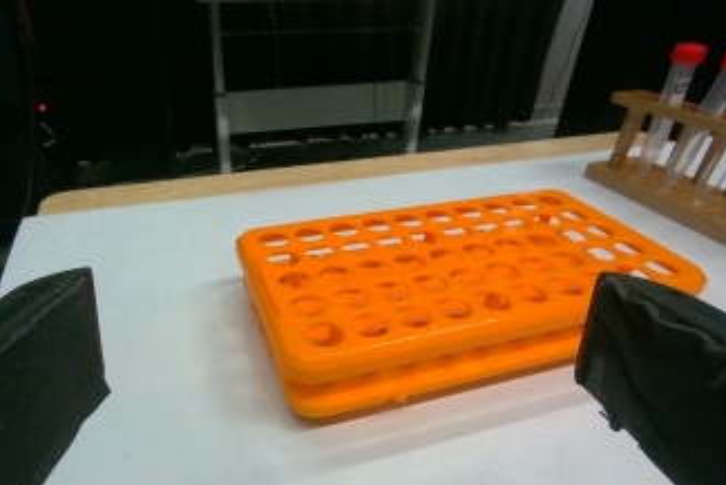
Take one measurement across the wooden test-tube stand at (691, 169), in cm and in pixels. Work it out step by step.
Real size ≈ 8.4 cm
Opposite edges: (674, 217), (711, 117)
Apparent size = √((711 − 674)² + (217 − 117)²) = 107 px
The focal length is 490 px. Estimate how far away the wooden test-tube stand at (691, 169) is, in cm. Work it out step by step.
Depth = focal length × real size ÷ apparent size = 490 × 8.4 ÷ 107 = 38.5 cm
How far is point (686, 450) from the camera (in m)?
0.069
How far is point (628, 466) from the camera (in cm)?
22.1
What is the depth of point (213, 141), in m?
2.157
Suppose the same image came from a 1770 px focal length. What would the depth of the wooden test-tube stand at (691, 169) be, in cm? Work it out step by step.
Depth = focal length × real size ÷ apparent size = 1770 × 8.4 ÷ 107 = 139.0 cm
